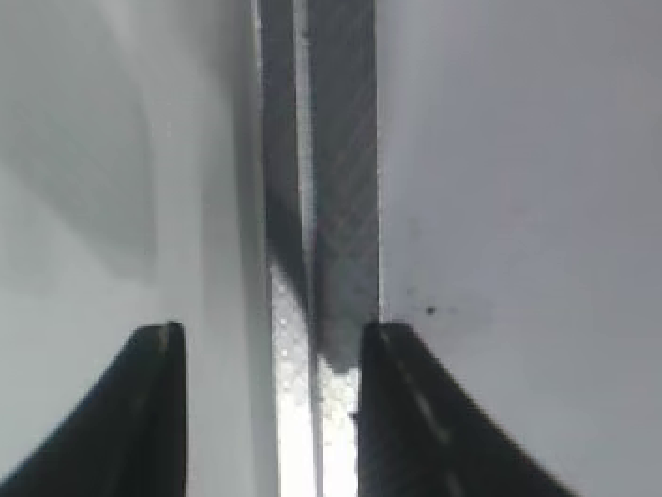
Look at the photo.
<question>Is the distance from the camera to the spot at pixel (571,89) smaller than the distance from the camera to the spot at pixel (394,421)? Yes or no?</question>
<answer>no</answer>
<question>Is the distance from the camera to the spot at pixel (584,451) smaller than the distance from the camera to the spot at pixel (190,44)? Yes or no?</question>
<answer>no</answer>
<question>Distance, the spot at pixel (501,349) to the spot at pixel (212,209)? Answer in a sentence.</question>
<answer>Measured point to point, the spot at pixel (501,349) and the spot at pixel (212,209) are 2 in apart.</answer>
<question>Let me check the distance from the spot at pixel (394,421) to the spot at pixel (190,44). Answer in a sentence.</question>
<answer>Going straight from the spot at pixel (394,421) to the spot at pixel (190,44) covers 3 in.</answer>
